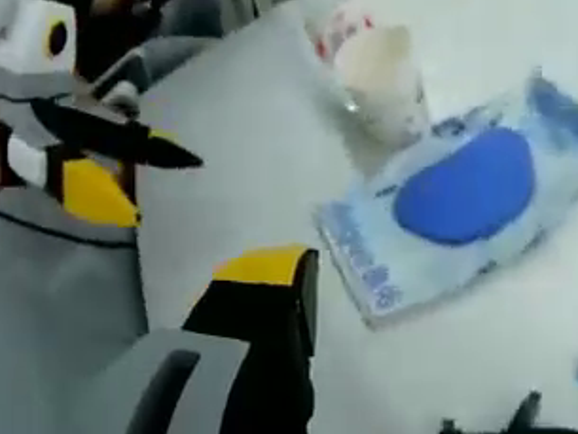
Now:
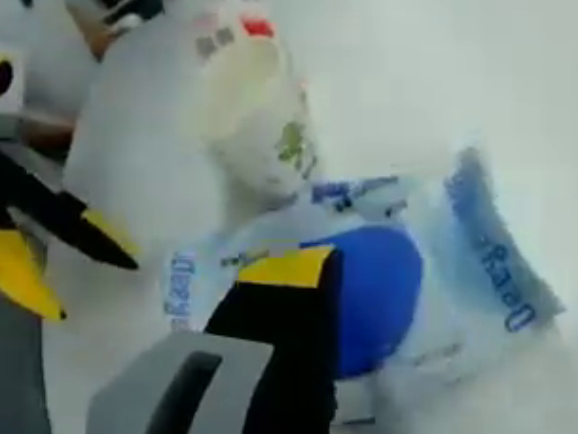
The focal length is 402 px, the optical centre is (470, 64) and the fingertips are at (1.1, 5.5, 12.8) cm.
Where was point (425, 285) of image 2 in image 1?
[536, 155]
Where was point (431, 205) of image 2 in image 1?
[520, 114]
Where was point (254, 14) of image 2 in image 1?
[366, 12]
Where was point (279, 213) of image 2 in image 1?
[411, 149]
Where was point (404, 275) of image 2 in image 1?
[520, 157]
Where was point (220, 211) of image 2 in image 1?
[352, 168]
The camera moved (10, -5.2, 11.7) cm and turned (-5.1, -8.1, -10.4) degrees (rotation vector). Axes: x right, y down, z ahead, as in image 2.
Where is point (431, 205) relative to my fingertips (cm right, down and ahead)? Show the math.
In image 1: (520, 114)
Lens distortion: small
Without the rotation = (520, 114) rotated by (5.1, 8.1, 10.4) degrees = (571, 92)
Shift in x = 571 - 431 = 140 px
Pixels from centre = 571 - 470 = 101 px
Depth = (focal length * move right - pixels from centre * move ahead) / shift = (402 * 10 - 101 * 11.7) / 140 = (4020 - 1181.7) / 140 = 2838.3 / 140 = 20.3 cm
Right of the camera ≈ -2.1 cm
Down from the camera ≈ 7.5 cm
From the fingertips = (right, down, depth) - fingertips = (-2.1, 7.5, 20.3) - (1.1, 5.5, 12.8) = (-3.2, 2.0, 7.5) cm
Would closing now pinch that exact spot? no
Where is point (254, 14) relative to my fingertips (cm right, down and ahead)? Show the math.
In image 1: (366, 12)
Lens distortion: too large to triangulate
Depth ≈ 21.7 cm
Right of the camera ≈ -13.0 cm
Down from the camera ≈ -3.0 cm
From the fingertips = (right, down, depth) - fingertips = (-13.0, -3.0, 21.7) - (1.1, 5.5, 12.8) = (-14.1, -8.5, 8.9) cm
Would closing now pinch that exact spot? no
